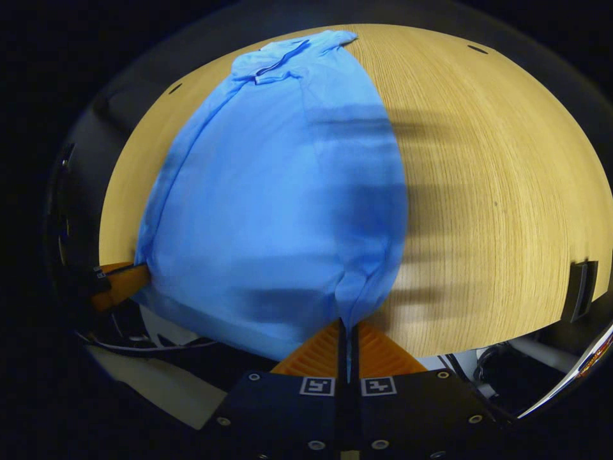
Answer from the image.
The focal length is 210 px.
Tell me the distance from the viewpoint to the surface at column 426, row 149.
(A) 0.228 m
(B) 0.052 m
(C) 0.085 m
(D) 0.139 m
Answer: D
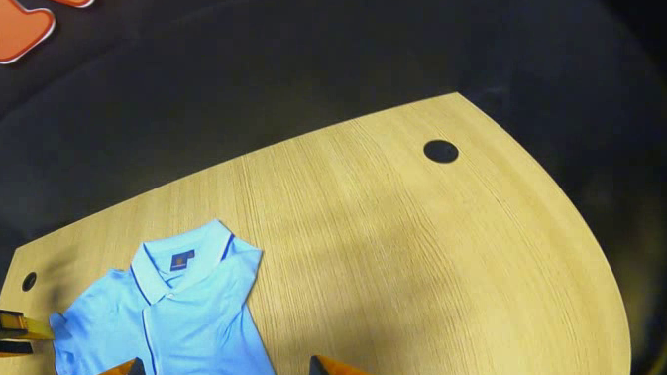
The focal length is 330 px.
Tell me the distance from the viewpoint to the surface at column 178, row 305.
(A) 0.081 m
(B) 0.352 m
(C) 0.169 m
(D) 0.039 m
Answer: B
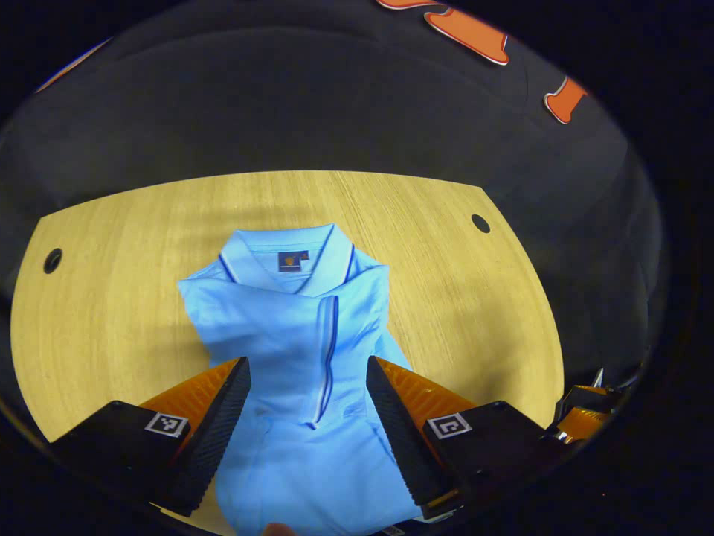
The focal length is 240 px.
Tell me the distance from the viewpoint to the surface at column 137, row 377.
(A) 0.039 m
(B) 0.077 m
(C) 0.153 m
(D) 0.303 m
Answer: C
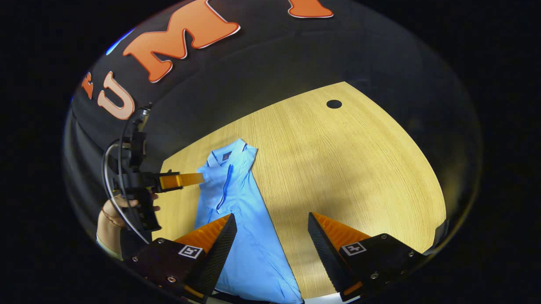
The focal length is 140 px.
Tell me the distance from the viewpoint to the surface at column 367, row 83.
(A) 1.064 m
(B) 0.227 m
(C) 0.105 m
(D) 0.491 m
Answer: D
